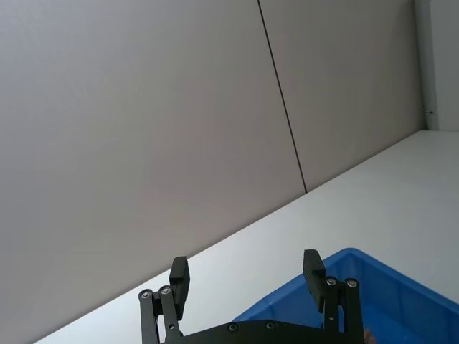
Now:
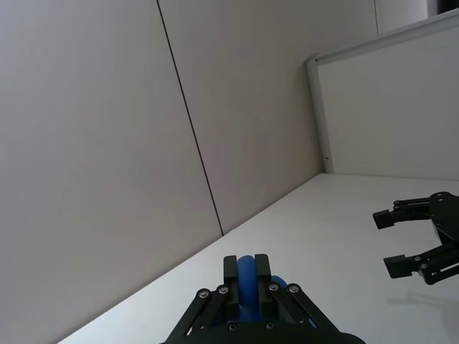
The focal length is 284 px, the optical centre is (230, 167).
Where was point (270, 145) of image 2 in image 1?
[362, 98]
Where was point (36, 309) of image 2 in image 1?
[143, 241]
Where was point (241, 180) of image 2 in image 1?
[327, 135]
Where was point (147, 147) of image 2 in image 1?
[233, 100]
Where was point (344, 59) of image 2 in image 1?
out of view
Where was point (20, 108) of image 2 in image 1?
[123, 65]
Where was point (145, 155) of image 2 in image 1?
[232, 108]
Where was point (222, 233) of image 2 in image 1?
[305, 191]
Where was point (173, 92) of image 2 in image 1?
[260, 41]
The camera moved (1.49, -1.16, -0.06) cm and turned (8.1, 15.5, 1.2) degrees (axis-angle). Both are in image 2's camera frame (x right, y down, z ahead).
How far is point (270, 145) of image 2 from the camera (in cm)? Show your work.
In image 1: (362, 98)
Lens distortion: small
Without the rotation = (362, 98) rotated by (-8.1, -15.5, -1.2) degrees = (274, 142)
Parallax in x = 274 - 270 = 4 px, too small to triangulate
Depth ~ 76.2 cm
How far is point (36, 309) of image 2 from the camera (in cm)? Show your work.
In image 1: (143, 241)
Lens distortion: small
Without the rotation = (143, 241) rotated by (-8.1, -15.5, -1.2) degrees = (43, 303)
Parallax in x = 43 - 36 = 7 px, too small to triangulate
Depth ~ 42.9 cm
